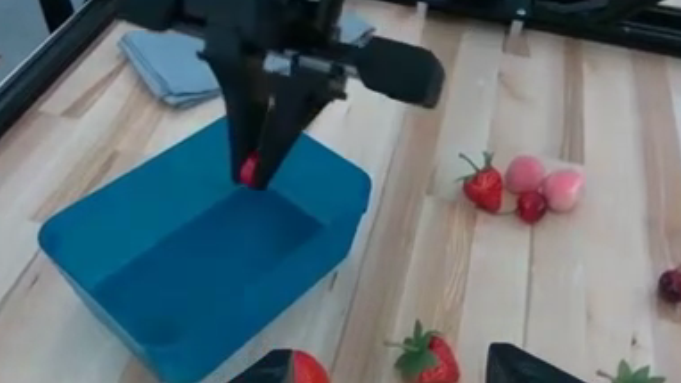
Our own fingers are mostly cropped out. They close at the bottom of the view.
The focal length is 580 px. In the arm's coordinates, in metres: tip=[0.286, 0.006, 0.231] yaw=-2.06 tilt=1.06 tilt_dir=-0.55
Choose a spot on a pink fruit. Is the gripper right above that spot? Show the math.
Pink fruit: pixel (526, 168)
Going straight down, the gripper lands: below the image
Gap right in the image ≈ 0.164 m
Gap up in the image ≈ 0.313 m
Image right, in the arm's axes = (cos(yaw), sin(yaw)) = (cos(-2.06), sin(-2.06)) = (-0.470, -0.883)
Image up, in the arm's axes = (-sin(yaw), cos(yaw)) = (0.883, -0.470)
Move = gap right × image right + gap up × image up = 0.164 × (-0.470, -0.883) + 0.313 × (0.883, -0.470) = (0.199, -0.292) m
Goal = tip + move = (0.286, 0.006) + (0.199, -0.292) = (0.485, -0.286) m
Distance to move = √(0.199² + (-0.292)²) = 0.353 m
Lined up (within 0.02 m)? 0.353 ≥ 0.02, so no
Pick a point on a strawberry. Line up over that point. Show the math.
Strawberry: pixel (426, 362)
Going straight down, the gripper lands: below the image
Gap right in the image ≈ 0.066 m
Gap up in the image ≈ 0.132 m
Image right, in the arm's axes = (cos(yaw), sin(yaw)) = (cos(-2.06), sin(-2.06)) = (-0.470, -0.883)
Image up, in the arm's axes = (-sin(yaw), cos(yaw)) = (0.883, -0.470)
Move = gap right × image right + gap up × image up = 0.066 × (-0.470, -0.883) + 0.132 × (0.883, -0.470) = (0.086, -0.120) m
Goal = tip + move = (0.286, 0.006) + (0.086, -0.120) = (0.372, -0.114) m
Distance to move = √(0.086² + (-0.120)²) = 0.148 m
Lined up before moving (within 0.02 m)? 0.148 ≥ 0.02, so no
